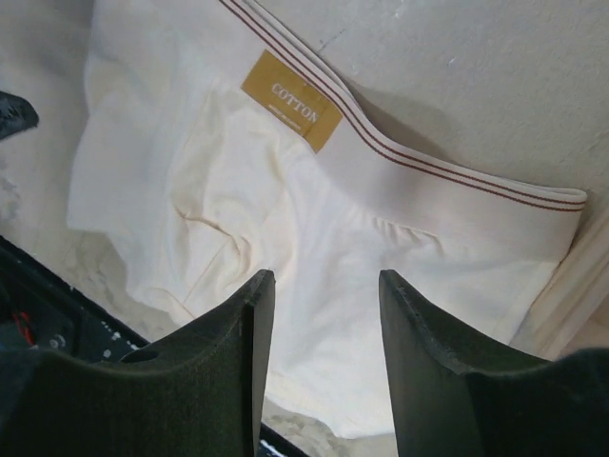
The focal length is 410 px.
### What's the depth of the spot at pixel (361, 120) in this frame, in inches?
8.2 inches

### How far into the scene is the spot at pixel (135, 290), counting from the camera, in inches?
13.5 inches

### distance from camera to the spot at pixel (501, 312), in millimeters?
210 millimeters

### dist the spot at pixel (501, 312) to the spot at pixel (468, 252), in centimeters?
3.8 centimeters

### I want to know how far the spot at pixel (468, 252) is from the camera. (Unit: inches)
8.1 inches

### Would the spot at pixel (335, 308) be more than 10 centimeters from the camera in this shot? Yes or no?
yes

